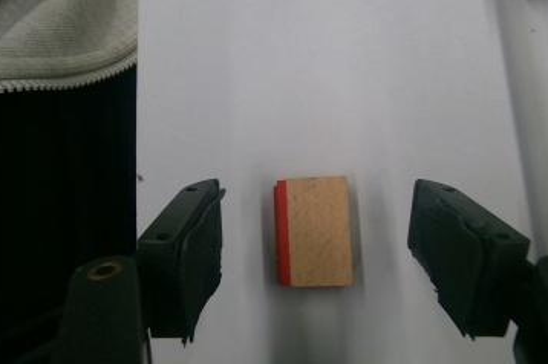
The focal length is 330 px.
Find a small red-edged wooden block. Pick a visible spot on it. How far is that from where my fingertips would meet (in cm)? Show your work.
Where the fingertips would meet: at (315, 199), depth ≈ 11.2 cm
Small red-edged wooden block: at (314, 231), depth ≈ 10.8 cm
Forward = object depth - fingertip depth = 10.8 - 11.2 = -0.4 cm
Right of the fingertips ≈ -0.1 cm
Down from the fingertips ≈ 1.0 cm
Distance = √(forward² + right² + down²) = √((-0.4)² + (-0.1)² + 1.0²) = 1.1 cm
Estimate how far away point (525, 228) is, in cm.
11.6
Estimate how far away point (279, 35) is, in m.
0.134
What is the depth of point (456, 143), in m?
0.122
